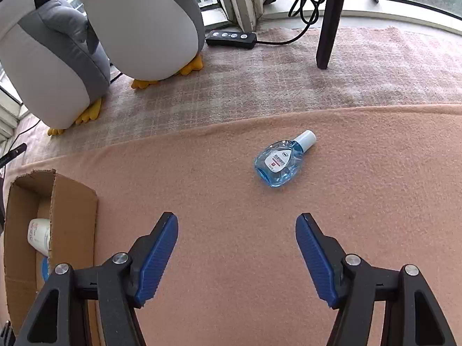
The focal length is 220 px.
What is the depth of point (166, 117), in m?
0.230
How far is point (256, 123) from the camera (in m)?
0.195
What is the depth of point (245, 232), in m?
0.162
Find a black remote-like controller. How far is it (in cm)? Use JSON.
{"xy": [245, 40], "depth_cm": 24.0}
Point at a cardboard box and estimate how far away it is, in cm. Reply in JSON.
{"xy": [77, 247], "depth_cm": 15.7}
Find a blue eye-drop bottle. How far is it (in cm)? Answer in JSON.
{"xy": [280, 160], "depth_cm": 16.1}
